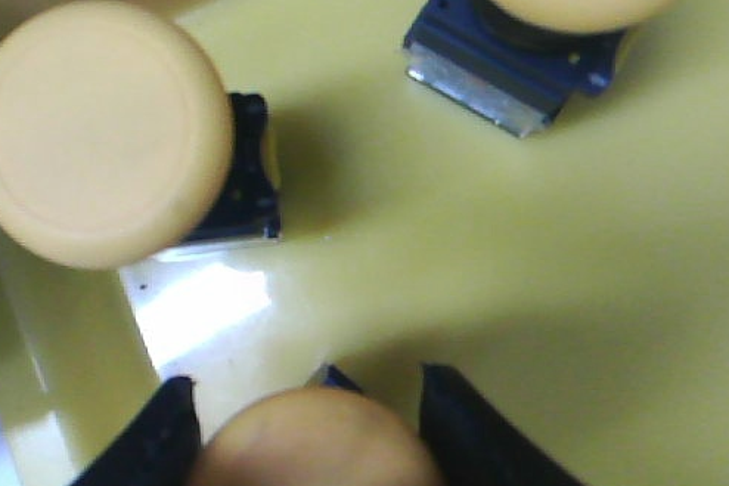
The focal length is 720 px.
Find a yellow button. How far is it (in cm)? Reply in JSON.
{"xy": [99, 129], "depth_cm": 10.2}
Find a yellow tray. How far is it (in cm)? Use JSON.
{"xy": [589, 266], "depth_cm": 16.9}
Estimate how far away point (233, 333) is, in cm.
17.5
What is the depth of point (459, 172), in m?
0.17
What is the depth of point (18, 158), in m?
0.10
